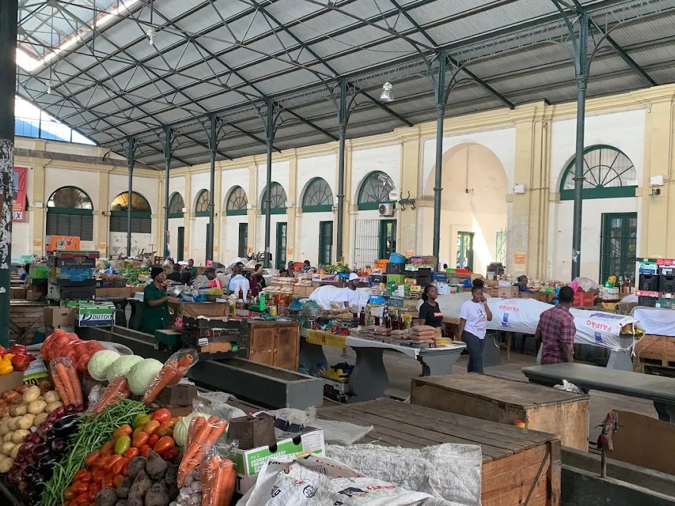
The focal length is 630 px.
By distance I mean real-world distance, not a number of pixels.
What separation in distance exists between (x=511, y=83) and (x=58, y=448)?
1781 cm

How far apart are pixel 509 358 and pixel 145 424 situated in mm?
9670

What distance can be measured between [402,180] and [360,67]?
4.53 metres

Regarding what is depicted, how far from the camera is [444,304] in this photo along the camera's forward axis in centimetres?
1290

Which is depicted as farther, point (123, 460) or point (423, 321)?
point (423, 321)

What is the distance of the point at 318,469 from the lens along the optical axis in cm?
230

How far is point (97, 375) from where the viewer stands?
3684 mm

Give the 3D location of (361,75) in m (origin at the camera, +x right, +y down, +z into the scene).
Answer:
(0.76, -5.49, 19.76)

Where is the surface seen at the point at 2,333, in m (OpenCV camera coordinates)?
(-2.87, 0.69, 5.54)

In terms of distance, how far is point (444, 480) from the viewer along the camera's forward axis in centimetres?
254

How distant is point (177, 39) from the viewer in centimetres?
2125

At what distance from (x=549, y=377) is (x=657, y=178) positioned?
12329mm

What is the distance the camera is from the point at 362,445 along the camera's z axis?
2.91 meters

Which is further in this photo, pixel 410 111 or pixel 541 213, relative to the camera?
pixel 410 111

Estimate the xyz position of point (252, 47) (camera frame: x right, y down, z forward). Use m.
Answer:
(-2.66, -6.47, 20.26)

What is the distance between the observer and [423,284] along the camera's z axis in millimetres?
13791

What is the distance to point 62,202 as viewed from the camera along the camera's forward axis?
32.9 metres

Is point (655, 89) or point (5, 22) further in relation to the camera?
point (655, 89)

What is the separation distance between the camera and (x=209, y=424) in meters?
2.52

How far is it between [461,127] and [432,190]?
94.7 inches

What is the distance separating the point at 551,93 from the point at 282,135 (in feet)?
40.5

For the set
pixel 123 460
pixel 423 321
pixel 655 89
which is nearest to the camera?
pixel 123 460

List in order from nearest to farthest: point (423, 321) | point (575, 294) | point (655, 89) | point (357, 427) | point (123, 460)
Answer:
point (123, 460) < point (357, 427) < point (423, 321) < point (575, 294) < point (655, 89)
